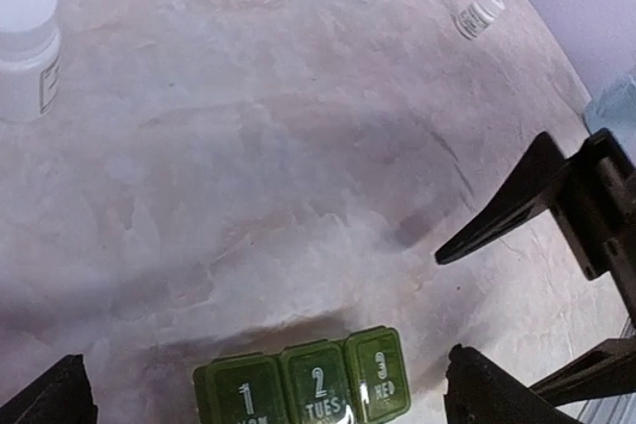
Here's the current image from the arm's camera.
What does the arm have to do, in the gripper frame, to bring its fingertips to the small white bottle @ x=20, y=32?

8.3 centimetres left, 7.5 centimetres up, 6.8 centimetres forward

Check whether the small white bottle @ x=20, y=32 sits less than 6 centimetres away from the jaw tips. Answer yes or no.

no

